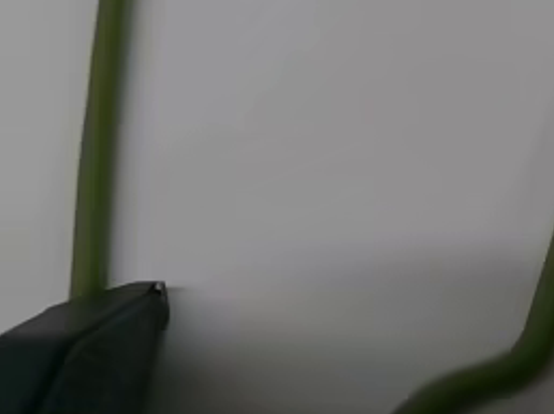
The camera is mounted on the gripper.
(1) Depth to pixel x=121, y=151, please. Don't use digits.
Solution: twelve centimetres
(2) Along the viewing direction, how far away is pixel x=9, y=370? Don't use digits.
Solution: seven centimetres
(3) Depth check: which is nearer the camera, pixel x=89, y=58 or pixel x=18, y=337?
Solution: pixel x=18, y=337
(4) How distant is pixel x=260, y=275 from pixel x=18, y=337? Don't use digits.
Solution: four centimetres
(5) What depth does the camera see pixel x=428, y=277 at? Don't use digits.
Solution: eleven centimetres
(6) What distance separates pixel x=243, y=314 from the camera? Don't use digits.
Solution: eleven centimetres
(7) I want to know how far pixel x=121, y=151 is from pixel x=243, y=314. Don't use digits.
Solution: three centimetres
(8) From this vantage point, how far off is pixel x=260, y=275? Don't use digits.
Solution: eleven centimetres
